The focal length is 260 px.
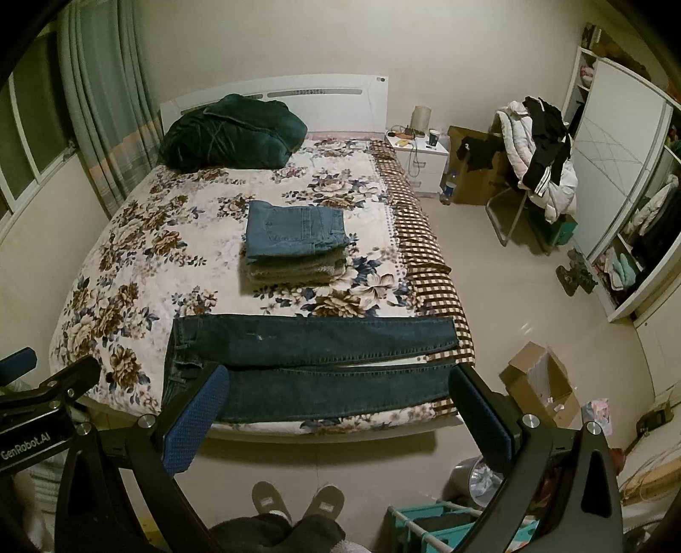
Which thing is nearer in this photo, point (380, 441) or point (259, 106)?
point (380, 441)

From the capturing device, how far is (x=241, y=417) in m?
0.627

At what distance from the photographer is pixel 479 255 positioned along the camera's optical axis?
5.680ft

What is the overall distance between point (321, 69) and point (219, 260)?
162.0 centimetres

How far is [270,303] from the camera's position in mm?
795

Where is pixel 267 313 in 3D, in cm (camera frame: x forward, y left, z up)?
(77.4, 21.3, -8.4)

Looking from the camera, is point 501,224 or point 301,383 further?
point 501,224

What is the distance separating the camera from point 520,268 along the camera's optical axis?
5.499 ft

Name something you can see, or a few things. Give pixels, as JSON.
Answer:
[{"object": "open wardrobe", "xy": [630, 204]}]

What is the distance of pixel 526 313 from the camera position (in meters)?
1.431

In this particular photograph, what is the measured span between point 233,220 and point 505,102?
2.418m

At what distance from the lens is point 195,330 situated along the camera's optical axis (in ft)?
2.377

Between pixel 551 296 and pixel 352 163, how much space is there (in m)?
1.725

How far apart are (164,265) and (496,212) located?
2451 mm

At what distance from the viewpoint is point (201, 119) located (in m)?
1.248

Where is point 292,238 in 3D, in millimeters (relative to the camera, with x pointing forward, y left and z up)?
(763, 137, 140)

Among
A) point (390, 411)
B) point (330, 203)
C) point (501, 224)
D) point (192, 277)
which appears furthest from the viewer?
point (501, 224)

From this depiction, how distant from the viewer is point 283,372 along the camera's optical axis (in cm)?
69.5
